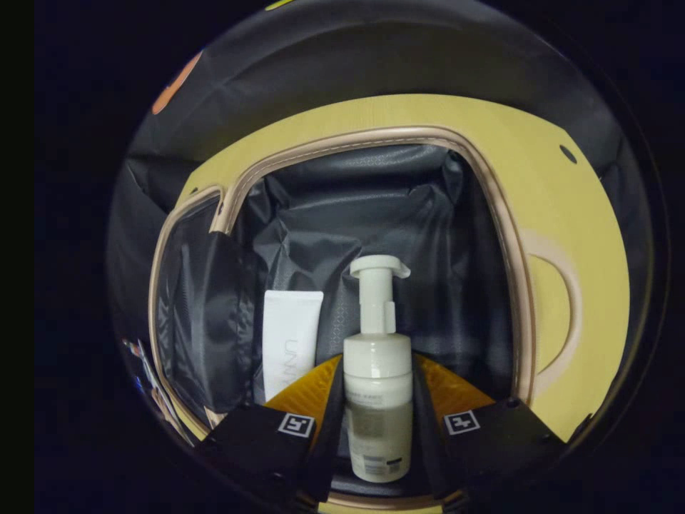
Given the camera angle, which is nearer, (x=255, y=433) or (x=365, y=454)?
(x=255, y=433)

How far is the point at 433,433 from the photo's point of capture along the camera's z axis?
0.056 metres

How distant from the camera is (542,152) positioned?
0.772 feet

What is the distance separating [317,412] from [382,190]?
0.774 feet

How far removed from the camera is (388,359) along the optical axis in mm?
105

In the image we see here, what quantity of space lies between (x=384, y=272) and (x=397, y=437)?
10.8 cm

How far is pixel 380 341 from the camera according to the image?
0.363ft

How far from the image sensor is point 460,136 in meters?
0.181

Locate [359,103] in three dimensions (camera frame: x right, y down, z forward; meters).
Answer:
(0.017, -0.337, 0.359)

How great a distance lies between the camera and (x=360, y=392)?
100 millimetres

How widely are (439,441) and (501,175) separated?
1.032 feet

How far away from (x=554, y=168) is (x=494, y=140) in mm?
107

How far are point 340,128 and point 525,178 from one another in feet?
0.958

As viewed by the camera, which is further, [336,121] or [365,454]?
[336,121]

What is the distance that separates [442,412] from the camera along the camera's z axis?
2.71 inches

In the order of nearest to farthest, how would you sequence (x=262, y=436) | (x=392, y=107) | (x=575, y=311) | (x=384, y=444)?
(x=262, y=436) < (x=384, y=444) < (x=575, y=311) < (x=392, y=107)

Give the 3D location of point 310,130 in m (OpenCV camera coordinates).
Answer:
(-0.064, -0.248, 0.350)

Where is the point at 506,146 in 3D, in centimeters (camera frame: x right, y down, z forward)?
(23.4, -19.9, 25.1)

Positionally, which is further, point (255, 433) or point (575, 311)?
point (575, 311)

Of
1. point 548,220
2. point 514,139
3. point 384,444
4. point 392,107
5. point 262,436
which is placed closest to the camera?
point 262,436

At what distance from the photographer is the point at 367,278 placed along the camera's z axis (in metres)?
0.128

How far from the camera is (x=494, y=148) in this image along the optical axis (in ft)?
0.829
